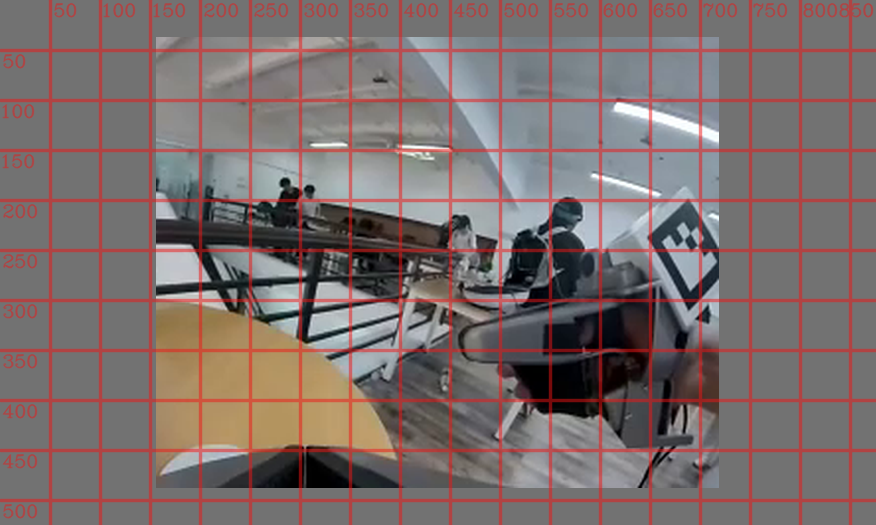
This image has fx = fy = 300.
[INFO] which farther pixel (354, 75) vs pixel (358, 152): pixel (358, 152)
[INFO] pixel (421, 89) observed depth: 2.19 m
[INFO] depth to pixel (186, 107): 4.41 m
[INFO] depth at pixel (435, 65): 1.92 m
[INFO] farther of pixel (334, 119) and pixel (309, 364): pixel (334, 119)
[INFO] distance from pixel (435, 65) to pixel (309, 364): 2.04 m
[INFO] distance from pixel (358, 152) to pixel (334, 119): 0.95 m
